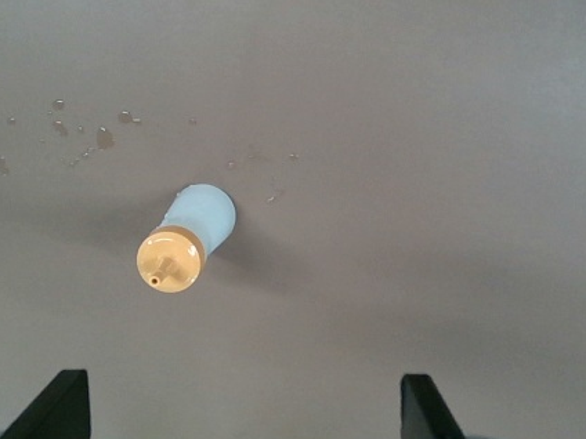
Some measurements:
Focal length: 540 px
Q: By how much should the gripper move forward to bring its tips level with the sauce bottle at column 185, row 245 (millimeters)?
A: 270 mm.
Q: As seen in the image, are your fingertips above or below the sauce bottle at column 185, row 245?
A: In the image, the fingertips are below the sauce bottle at column 185, row 245.
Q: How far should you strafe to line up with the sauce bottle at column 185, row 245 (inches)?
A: 2.6 in left to line up with the sauce bottle at column 185, row 245.
